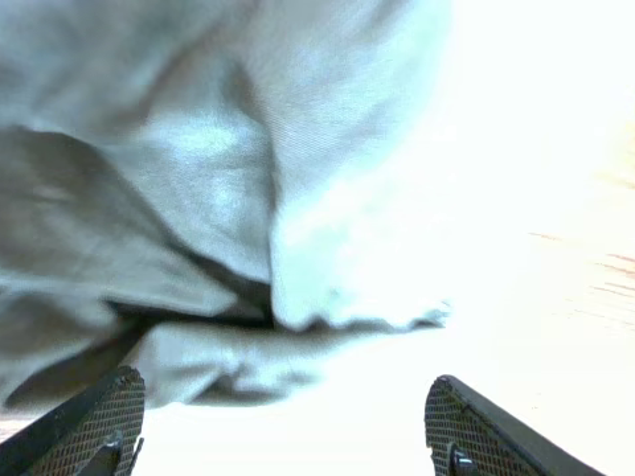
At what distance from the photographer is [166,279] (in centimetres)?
18.1

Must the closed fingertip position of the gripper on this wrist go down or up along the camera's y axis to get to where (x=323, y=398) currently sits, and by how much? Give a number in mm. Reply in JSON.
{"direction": "down", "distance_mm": 51}

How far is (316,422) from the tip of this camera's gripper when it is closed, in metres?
0.156

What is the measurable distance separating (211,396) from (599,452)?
0.861 ft

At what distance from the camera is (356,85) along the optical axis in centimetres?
15.8

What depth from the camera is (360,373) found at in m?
0.224

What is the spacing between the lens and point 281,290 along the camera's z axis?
0.627ft

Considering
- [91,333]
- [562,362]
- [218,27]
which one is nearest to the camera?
[218,27]

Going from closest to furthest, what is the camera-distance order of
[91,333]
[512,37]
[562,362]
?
[512,37], [91,333], [562,362]

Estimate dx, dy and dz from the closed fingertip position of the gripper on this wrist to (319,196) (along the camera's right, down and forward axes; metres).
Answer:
(0.008, -0.051, 0.079)

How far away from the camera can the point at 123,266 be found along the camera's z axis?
0.574 feet

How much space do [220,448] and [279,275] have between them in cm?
11.5

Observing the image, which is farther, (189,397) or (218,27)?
(189,397)

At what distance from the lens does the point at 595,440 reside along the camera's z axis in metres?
0.289

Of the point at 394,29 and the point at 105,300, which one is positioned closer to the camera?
the point at 394,29

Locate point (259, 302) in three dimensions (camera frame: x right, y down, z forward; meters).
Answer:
(-0.027, 0.030, 0.198)

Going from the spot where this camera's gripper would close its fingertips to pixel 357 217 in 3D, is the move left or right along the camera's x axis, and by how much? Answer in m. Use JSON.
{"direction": "right", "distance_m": 0.024}

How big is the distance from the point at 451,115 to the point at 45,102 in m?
0.151

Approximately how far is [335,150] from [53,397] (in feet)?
0.567

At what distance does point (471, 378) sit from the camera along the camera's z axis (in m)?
0.242

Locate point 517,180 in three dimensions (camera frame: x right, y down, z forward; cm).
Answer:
(8.7, -2.5, 19.2)

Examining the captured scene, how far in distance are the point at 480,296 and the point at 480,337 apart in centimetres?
2.6

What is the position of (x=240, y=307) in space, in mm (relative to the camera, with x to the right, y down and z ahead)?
(-36, 32, 197)

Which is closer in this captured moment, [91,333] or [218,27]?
[218,27]

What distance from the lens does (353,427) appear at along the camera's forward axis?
9.55 inches

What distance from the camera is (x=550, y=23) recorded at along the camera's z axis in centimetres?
16.5

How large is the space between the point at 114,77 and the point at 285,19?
63 mm
